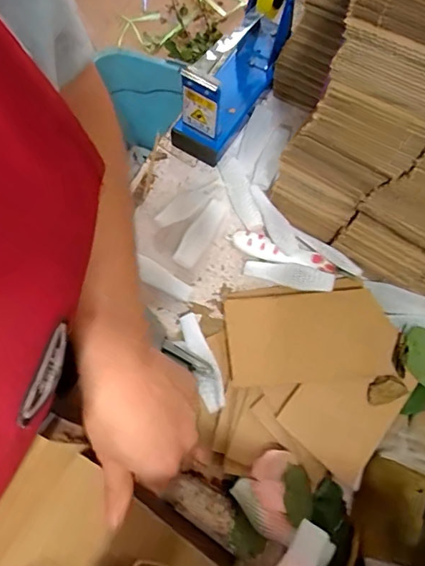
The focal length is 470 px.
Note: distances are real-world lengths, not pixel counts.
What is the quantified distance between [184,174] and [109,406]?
299 mm

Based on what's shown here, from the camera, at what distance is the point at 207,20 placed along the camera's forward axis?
1.91 metres

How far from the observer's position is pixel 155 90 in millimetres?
1295

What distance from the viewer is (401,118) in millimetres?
309

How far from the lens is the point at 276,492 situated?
40.3cm

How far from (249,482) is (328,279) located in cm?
19.3

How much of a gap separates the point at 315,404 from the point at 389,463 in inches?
3.39

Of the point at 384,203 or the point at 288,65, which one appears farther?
the point at 288,65

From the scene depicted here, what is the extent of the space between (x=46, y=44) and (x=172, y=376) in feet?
0.75

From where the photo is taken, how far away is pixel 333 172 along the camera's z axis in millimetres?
391

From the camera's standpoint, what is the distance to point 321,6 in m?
0.43

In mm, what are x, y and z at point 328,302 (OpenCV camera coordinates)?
(108, 17, 447)

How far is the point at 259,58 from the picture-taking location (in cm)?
54.1

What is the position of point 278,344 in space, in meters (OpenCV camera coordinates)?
(0.059, 0.054, 0.431)

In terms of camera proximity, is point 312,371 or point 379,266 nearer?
point 312,371

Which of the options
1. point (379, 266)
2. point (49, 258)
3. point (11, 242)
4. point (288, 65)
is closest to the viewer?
point (11, 242)

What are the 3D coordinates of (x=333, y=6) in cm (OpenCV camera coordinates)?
(11.4, -26.0, 42.0)

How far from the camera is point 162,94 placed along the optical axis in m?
1.28

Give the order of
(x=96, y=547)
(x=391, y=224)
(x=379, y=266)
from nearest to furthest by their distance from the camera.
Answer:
(x=96, y=547), (x=391, y=224), (x=379, y=266)

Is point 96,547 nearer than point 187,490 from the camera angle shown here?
Yes

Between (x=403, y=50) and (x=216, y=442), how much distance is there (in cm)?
33.4

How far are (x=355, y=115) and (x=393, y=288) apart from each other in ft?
0.68

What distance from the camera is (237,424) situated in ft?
1.38
